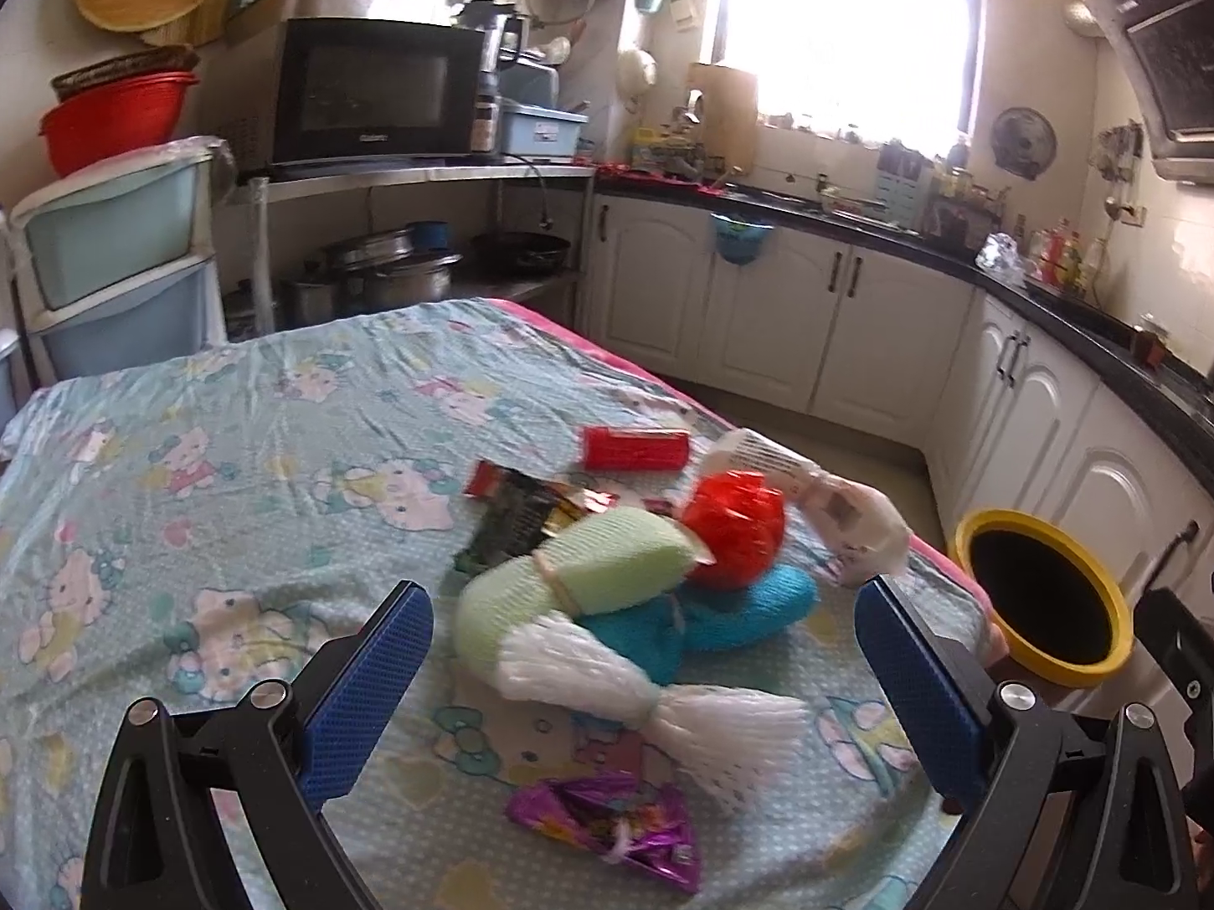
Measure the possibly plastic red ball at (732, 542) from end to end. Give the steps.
Physical size ≈ 6.4 cm
Endpoints: (732, 470), (732, 590)
Size in pixels = 590 − 470 = 120 px
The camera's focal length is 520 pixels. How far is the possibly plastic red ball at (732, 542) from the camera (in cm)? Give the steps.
Depth = focal length × physical size / size in pixels = 520 × 6.4 / 120 = 27.7 cm
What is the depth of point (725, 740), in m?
0.195
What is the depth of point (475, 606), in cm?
23.2
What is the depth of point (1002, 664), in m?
0.363
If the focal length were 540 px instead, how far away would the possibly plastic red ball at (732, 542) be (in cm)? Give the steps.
Depth = focal length × physical size / size in pixels = 540 × 6.4 / 120 = 28.8 cm
